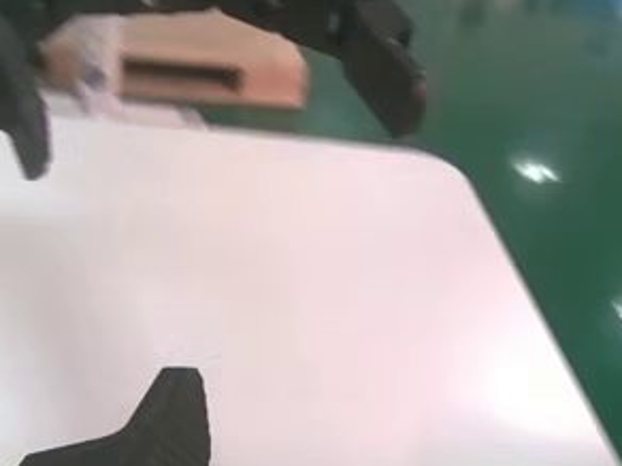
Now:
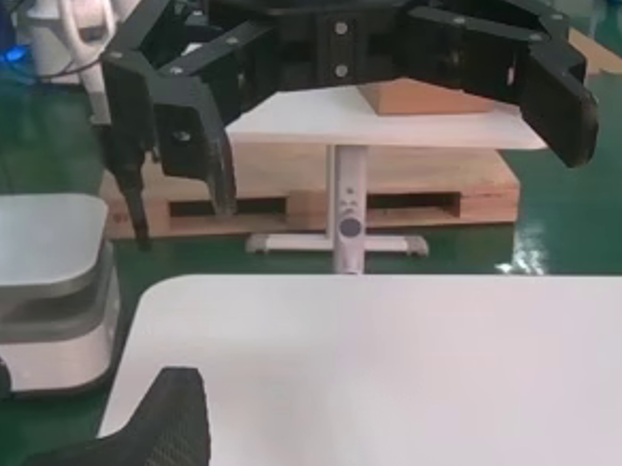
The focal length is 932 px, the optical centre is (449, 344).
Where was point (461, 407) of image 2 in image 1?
[161, 258]
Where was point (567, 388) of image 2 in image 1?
[280, 248]
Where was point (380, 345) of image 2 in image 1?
[82, 188]
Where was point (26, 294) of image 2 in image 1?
out of view
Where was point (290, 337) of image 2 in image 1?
out of view
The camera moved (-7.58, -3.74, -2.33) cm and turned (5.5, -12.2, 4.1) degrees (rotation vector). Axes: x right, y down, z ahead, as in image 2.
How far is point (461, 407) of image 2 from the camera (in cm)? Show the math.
Match in image 1: (161, 258)
Lens distortion: small
Corrected for the turn = (161, 258) rotated by (-5.5, 12.2, -4.1) degrees = (367, 363)
Parallax in x = 367 - 461 = -94 px
Pixels from centre = 367 - 449 = -82 px
Depth = (focal length * move right - pixels from centre * move ahead) / parallax = (932 * (-7.58) - (-82) * (-2.33)) / (-94) = (-7064.56 - 191.06) / (-94) = -7255.62 / (-94) = 77.2 cm
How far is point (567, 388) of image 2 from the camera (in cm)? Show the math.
Match in image 1: (280, 248)
Lens distortion: small
Corrected for the turn = (280, 248) rotated by (-5.5, 12.2, -4.1) degrees = (477, 344)
Parallax in x = 477 - 567 = -90 px
Pixels from centre = 477 - 449 = 28 px
Depth = (focal length * move right - pixels from centre * move ahead) / parallax = (932 * (-7.58) - 28 * (-2.33)) / (-90) = (-7064.56 - (-65.24)) / (-90) = -6999.32 / (-90) = 77.8 cm
